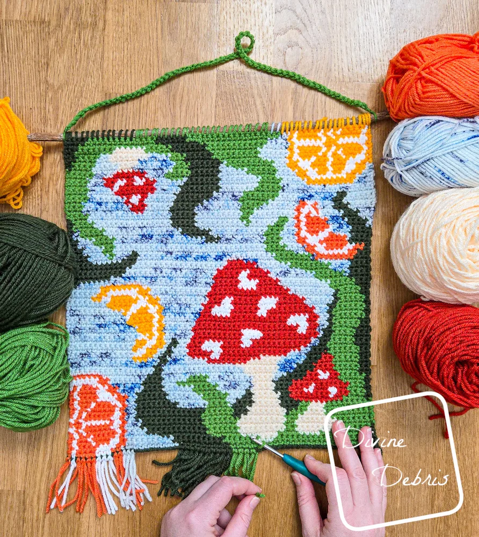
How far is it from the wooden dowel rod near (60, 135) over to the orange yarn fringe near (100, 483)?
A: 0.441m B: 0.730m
A

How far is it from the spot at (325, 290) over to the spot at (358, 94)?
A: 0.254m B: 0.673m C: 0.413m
A

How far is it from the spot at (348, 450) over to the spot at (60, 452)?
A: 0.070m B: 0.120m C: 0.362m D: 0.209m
C

